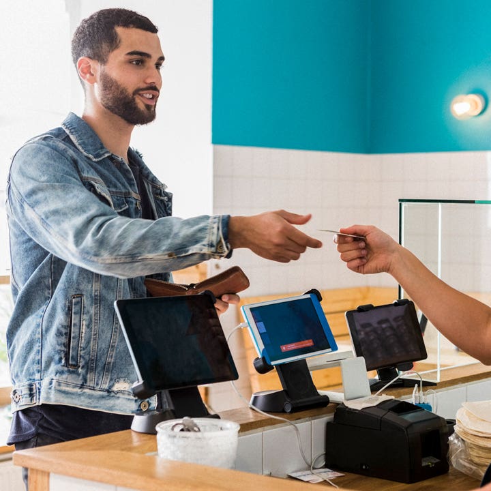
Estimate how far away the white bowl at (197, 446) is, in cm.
163.9
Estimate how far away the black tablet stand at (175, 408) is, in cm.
181.3
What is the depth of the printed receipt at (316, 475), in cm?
197.5
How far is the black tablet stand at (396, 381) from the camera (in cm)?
235.5
